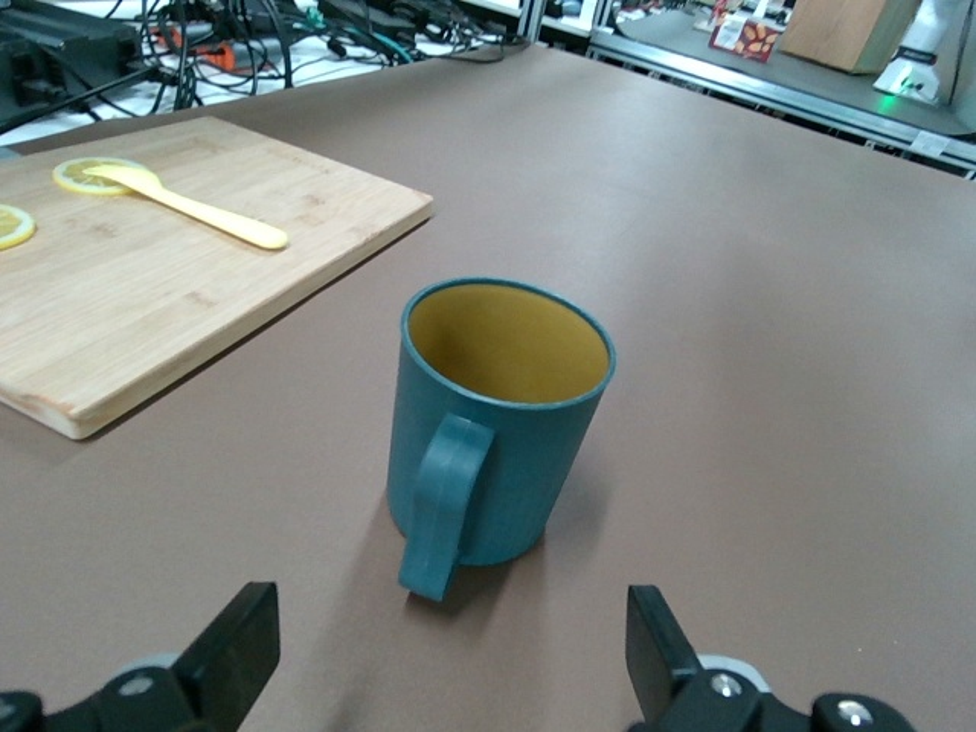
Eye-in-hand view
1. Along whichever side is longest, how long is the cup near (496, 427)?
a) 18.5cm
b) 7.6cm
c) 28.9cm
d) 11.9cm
d
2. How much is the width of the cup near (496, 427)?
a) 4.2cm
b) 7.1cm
b
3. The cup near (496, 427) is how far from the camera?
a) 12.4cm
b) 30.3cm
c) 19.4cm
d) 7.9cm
c
